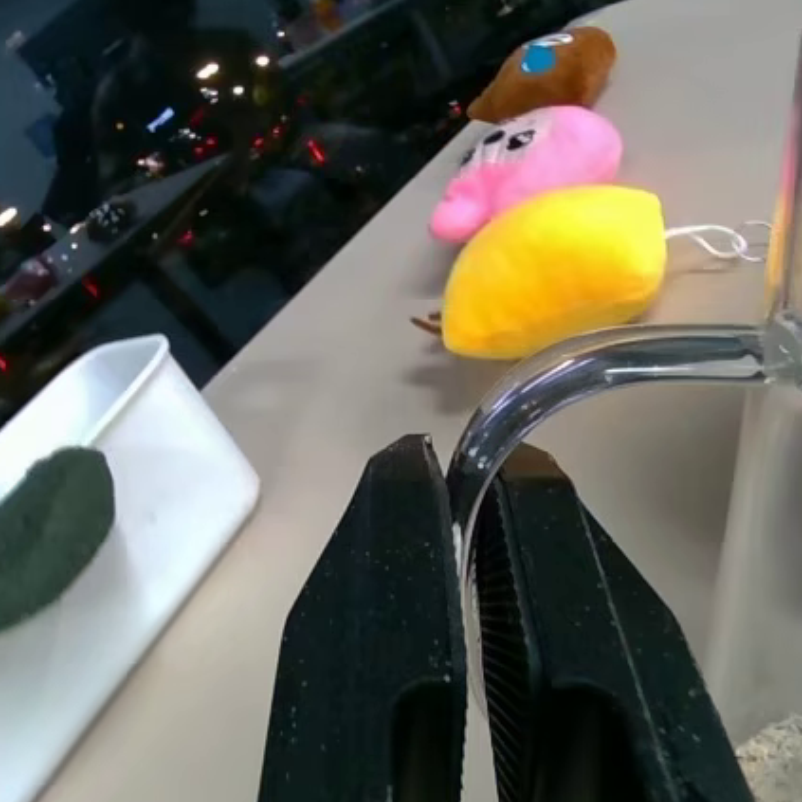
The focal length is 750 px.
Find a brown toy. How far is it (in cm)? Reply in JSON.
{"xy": [546, 71], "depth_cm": 48.1}
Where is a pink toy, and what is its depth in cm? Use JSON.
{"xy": [539, 154], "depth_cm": 37.4}
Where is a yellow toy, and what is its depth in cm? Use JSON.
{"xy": [554, 272], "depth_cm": 28.0}
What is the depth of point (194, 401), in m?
0.32
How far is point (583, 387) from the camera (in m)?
0.08
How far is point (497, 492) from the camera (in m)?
0.08
